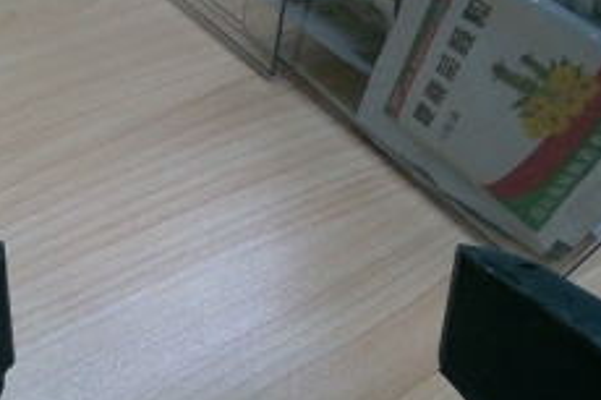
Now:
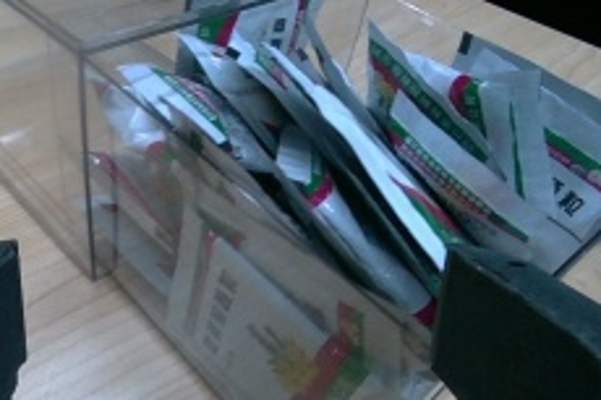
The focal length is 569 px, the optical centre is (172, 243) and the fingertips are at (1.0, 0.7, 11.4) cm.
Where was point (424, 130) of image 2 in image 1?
out of view
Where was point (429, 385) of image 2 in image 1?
out of view
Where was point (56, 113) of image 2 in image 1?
out of view
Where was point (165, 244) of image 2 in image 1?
out of view
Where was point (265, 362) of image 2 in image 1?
[508, 108]
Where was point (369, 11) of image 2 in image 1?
out of view
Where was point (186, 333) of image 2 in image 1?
[388, 114]
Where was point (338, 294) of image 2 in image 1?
out of view
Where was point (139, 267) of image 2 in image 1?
[333, 48]
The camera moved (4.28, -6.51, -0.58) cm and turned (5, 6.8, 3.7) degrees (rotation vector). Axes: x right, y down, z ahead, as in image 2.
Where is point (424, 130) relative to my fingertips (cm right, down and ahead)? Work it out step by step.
Match in image 1: out of view, so can't triangulate
Estimated depth ≈ 17.7 cm
Right of the camera = (x - centre x) × depth / focal length = (424 - 172) × 17.7 / 569 = 7.8 cm
Down from the camera = (y - centre y) × depth / focal length = (130 - 243) × 17.7 / 569 = -3.5 cm
From the fingertips = (right, down, depth) - fingertips = (7.8, -3.5, 17.7) - (1.0, 0.7, 11.4) = (6.8, -4.2, 6.3) cm
Between the fingers? no
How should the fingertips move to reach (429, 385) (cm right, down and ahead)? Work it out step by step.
Match in image 1: out of view, so can't triangulate
Estimated depth ≈ 13.6 cm
Right of the camera = (x - centre x) × depth / focal length = (429 - 172) × 13.6 / 569 = 6.1 cm
Down from the camera = (y - centre y) × depth / focal length = (385 - 243) × 13.6 / 569 = 3.4 cm
From the fingertips = (right, down, depth) - fingertips = (6.1, 3.4, 13.6) - (1.0, 0.7, 11.4) = (5.1, 2.7, 2.2) cm
Between the fingers? no
